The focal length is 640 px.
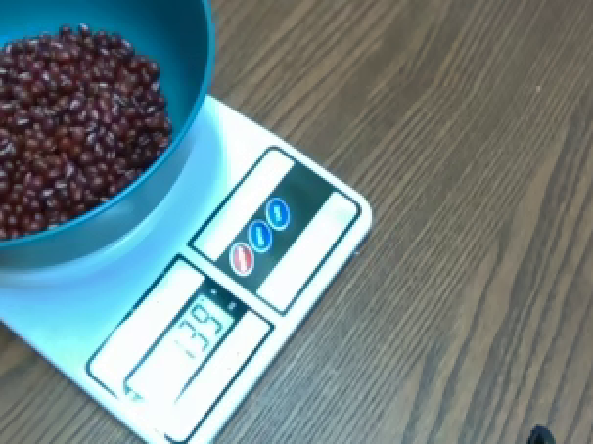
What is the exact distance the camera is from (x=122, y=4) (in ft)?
0.977

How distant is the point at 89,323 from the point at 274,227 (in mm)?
96

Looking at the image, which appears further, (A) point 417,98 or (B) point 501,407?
(A) point 417,98

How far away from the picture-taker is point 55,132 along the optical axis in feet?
0.885

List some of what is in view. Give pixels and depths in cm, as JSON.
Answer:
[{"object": "scale", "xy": [45, 321], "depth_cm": 27.0}, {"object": "display", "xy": [202, 329], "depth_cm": 27.7}]

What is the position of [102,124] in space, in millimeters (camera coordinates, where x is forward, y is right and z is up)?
(273, -85, 43)

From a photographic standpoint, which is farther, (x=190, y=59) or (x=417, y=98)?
(x=417, y=98)

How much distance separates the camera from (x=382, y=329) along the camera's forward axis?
0.301 metres

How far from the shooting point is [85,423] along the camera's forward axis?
0.272 m

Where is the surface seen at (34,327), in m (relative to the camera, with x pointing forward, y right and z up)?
(0.269, -0.117, -0.047)

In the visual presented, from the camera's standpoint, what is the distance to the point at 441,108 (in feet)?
1.171

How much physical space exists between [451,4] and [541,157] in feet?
0.356

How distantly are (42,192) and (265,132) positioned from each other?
0.377 ft

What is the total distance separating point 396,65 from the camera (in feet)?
1.208

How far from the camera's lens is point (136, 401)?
26.1 centimetres

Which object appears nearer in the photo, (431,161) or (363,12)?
(431,161)

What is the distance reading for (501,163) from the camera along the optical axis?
0.344 meters

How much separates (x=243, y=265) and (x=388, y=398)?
0.088 m
